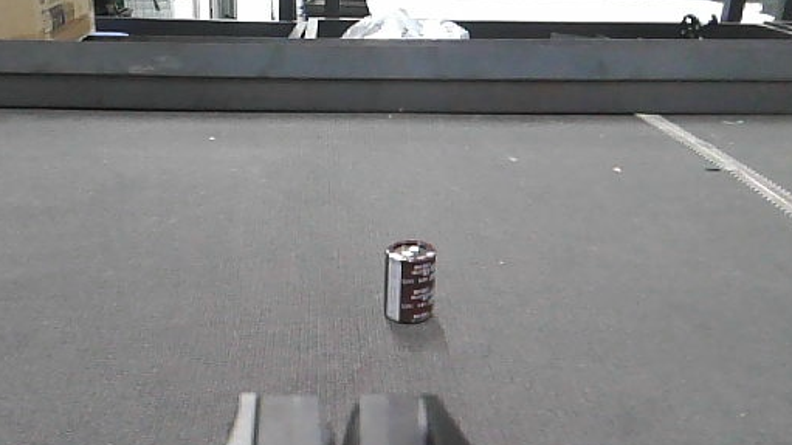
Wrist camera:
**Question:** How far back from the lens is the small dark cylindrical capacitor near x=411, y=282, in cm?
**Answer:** 44.3 centimetres

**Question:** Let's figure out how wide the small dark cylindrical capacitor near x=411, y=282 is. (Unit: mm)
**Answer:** 29 millimetres

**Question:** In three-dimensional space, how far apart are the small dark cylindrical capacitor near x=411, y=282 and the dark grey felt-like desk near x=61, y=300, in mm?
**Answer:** 220 millimetres

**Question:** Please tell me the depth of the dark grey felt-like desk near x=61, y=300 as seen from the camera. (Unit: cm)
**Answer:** 48.2 centimetres

